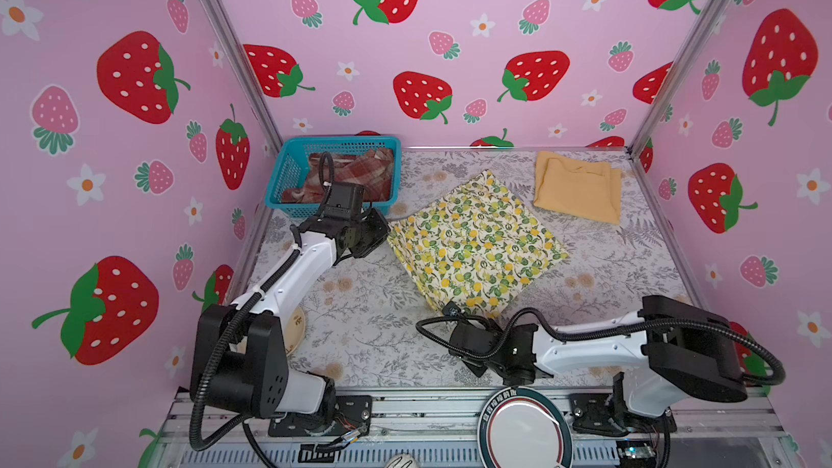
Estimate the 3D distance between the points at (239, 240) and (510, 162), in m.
0.842
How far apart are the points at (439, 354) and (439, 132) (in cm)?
67.4
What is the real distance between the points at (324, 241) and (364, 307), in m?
0.376
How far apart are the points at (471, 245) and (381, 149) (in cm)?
40.3
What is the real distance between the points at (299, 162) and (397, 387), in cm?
70.8
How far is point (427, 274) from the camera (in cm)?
93.2
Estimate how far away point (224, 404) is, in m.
0.433
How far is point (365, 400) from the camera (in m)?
0.767
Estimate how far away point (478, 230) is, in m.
1.029
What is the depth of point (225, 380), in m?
0.432
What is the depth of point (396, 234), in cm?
94.7
